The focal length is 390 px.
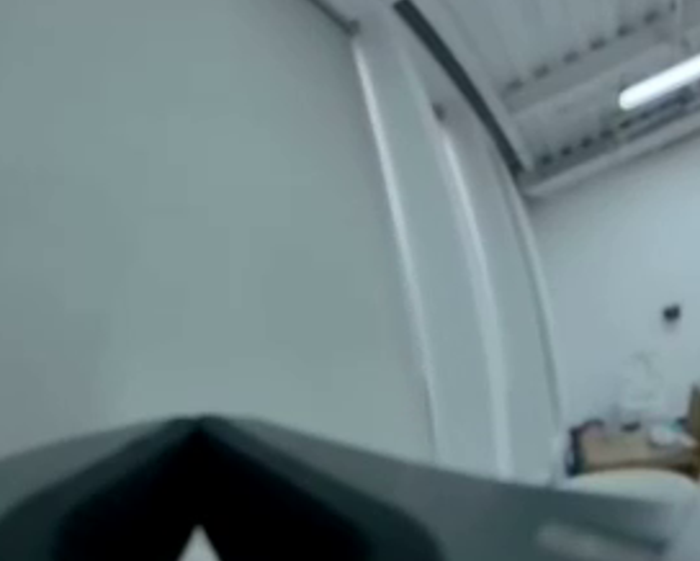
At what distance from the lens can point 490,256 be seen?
7.140 feet

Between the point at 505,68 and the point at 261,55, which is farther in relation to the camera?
the point at 505,68

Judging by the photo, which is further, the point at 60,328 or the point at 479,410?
the point at 479,410

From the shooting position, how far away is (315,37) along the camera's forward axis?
4.113 ft

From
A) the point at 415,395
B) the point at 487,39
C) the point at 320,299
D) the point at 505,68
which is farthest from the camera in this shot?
the point at 505,68

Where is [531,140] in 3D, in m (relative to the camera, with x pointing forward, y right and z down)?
(3.667, 1.763, -1.234)

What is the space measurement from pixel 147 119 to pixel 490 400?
120.6 cm

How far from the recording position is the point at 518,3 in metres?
2.03

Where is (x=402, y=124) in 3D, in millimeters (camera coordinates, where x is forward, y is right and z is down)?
(1453, 221, -571)

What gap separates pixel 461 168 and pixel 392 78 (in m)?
0.94

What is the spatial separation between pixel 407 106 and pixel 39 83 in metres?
1.32

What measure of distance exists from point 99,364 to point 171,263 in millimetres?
183

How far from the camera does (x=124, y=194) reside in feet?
1.51

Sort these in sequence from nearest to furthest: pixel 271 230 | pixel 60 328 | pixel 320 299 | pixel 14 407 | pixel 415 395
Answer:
pixel 14 407
pixel 60 328
pixel 271 230
pixel 320 299
pixel 415 395

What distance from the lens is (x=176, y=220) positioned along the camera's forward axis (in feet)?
1.76

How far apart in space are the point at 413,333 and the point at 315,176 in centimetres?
57.5

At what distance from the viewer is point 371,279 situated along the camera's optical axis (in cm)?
107.0

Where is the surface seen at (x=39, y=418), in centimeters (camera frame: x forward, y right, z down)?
(30.8, -30.3, 16.0)

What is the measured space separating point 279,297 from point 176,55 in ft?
1.69

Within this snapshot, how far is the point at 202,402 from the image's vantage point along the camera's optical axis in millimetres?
508

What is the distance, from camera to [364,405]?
901 millimetres

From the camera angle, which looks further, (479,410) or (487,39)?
(487,39)

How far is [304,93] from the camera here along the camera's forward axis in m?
1.04
